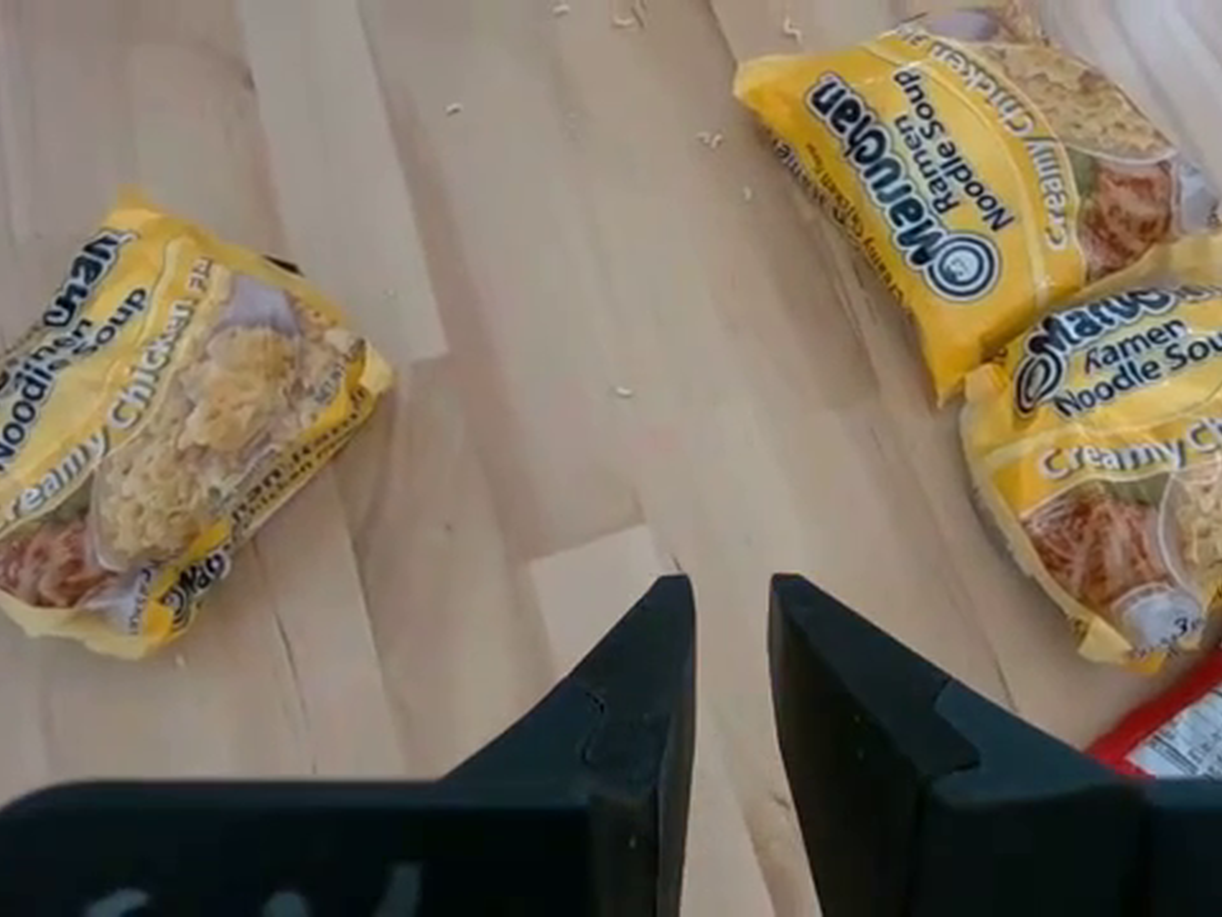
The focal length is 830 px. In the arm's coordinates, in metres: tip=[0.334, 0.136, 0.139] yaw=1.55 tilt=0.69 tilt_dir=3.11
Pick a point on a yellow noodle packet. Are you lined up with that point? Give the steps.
Yellow noodle packet: pixel (92, 480)
Spot straight below the gripper: (690, 691)
Error right in the picture ≈ -0.170 m
Error up in the picture ≈ 0.051 m
Picture right, in the arm's axes = (cos(yaw), sin(yaw)) = (cos(1.55), sin(1.55)) = (0.021, 1.000)
Picture up, in the arm's axes = (-sin(yaw), cos(yaw)) = (-1.000, 0.021)
Move = error right × picture right + error up × picture up = -0.170 × (0.021, 1.000) + 0.051 × (-1.000, 0.021) = (-0.055, -0.169) m
New position = tip + move = (0.334, 0.136) + (-0.055, -0.169) = (0.279, -0.033) m
Distance to move = √((-0.055)² + (-0.169)²) = 0.178 m
Lined up (within 0.02 m)? 0.178 ≥ 0.02, so no
